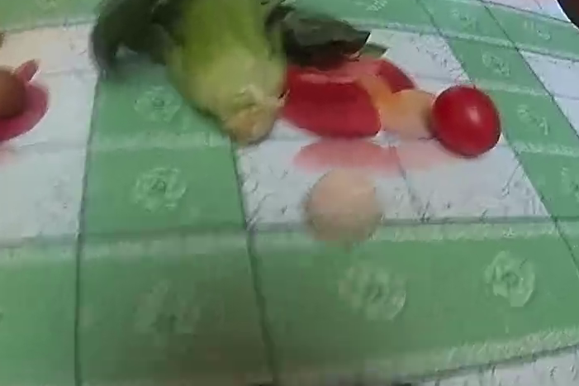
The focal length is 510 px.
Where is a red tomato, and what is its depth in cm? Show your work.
Position in the image: (465, 121)
Opposite edges: (438, 94), (493, 148)
Apparent size = √((493 − 438)² + (148 − 94)²) = 77 px
Physical size ≈ 3.4 cm
Distance from the camera = focal length × physical size / apparent size = 510 × 3.4 / 77 = 22.5 cm
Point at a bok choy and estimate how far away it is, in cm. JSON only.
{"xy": [224, 30], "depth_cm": 17.6}
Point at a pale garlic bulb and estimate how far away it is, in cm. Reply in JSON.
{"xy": [344, 205], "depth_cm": 18.9}
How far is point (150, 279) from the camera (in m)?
0.155
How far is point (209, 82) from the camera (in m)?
0.177
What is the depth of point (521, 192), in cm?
21.8
